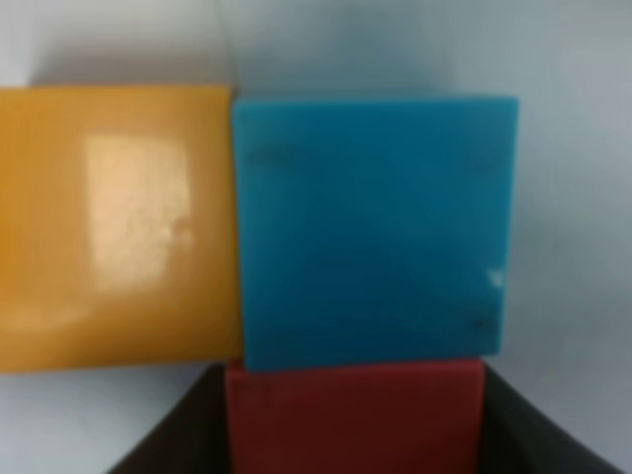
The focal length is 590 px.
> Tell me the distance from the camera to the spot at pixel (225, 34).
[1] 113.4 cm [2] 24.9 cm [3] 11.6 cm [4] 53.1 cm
3
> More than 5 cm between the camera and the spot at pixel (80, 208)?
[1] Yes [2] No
1
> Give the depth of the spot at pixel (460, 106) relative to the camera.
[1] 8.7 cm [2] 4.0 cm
1
